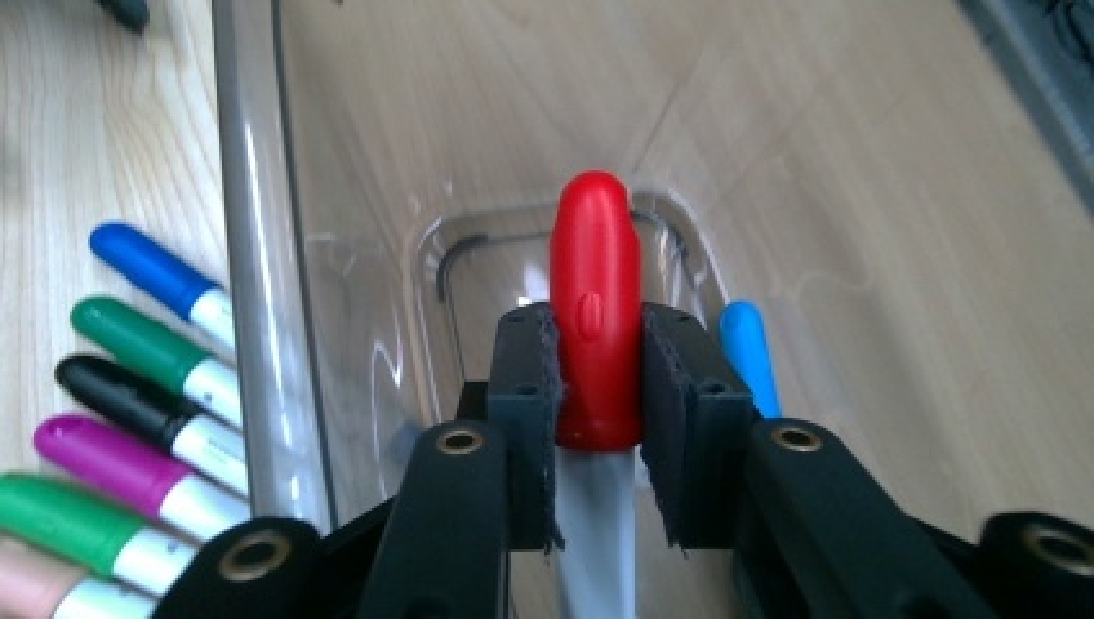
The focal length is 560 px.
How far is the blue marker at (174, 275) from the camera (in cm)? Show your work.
Actual span ~ 1.5 cm
Edges: (158, 299), (183, 263)
Span in pixels = sqrt((183 - 158)**2 + (299 - 263)**2) = 44 px
Depth = focal length * actual span / span in pixels = 560 * 1.5 / 44 = 19.1 cm
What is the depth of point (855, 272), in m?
0.246
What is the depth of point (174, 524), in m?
0.171
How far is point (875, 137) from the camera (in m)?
0.271
